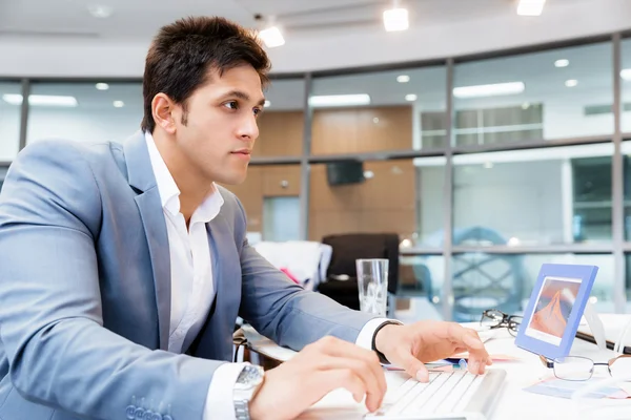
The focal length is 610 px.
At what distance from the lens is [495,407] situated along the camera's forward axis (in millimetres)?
772

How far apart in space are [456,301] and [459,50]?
1.99 metres

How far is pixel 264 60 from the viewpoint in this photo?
52.1 inches

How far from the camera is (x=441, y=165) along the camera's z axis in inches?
193

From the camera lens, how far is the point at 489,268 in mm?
4703

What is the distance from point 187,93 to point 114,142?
0.18 meters

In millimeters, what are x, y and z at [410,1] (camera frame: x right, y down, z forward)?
(691, -1515, 4402)

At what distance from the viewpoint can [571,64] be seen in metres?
4.58

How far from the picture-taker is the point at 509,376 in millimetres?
990

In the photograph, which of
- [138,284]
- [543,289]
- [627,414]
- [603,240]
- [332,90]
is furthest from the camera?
[332,90]

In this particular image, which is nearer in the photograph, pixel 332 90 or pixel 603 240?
pixel 603 240

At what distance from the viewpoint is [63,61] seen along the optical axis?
542 centimetres

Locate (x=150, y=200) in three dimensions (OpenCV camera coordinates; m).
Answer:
(-0.29, -0.02, 1.08)

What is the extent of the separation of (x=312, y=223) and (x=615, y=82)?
2547 millimetres

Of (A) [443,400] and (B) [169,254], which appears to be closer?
(A) [443,400]

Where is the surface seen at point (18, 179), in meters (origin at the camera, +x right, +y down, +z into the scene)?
(-0.48, -0.05, 0.98)

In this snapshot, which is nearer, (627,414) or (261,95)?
(627,414)

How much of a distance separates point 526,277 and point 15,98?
15.3 feet

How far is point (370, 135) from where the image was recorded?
5.11 m

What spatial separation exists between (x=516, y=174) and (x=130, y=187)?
4060 millimetres

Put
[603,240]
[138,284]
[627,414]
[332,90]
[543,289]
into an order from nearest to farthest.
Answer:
[627,414] < [138,284] < [543,289] < [603,240] < [332,90]

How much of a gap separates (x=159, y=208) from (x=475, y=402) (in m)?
0.64

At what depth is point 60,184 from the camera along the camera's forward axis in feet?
3.17
